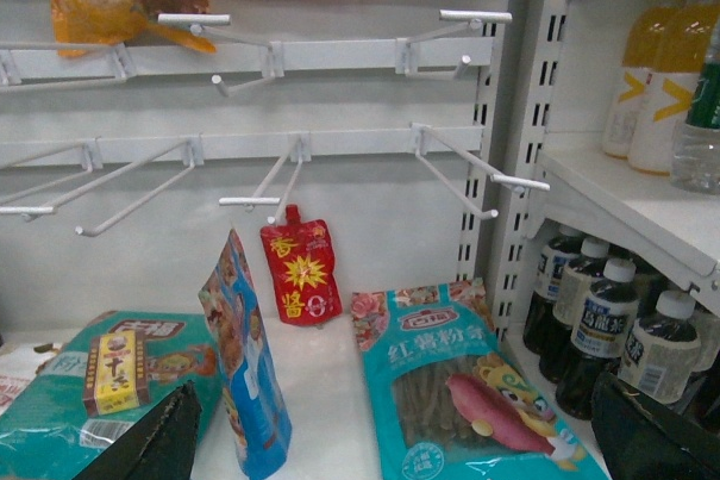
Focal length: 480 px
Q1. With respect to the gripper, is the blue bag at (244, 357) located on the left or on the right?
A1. left

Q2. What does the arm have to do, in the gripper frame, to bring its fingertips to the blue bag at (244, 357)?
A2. 0.095 m left, 0.180 m down, 0.248 m forward

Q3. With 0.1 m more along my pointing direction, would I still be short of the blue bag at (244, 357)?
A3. yes

